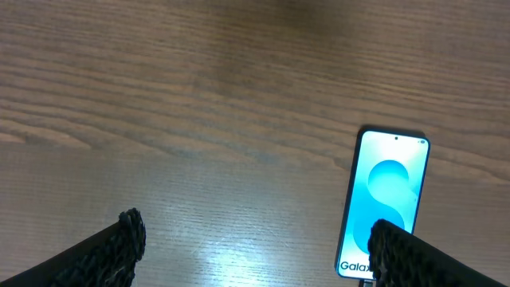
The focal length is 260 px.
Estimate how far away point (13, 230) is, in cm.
24.7
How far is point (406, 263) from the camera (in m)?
0.075
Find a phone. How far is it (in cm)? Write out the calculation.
Position in the image: (392, 151)
Endpoints: (346, 198), (417, 211)
Size in pixels = √((417 − 346)² + (211 − 198)²) = 72 px
Actual size ≈ 7.6 cm
Depth = focal length × actual size / size in pixels = 260 × 7.6 / 72 = 27.4 cm
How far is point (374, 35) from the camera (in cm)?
25.7
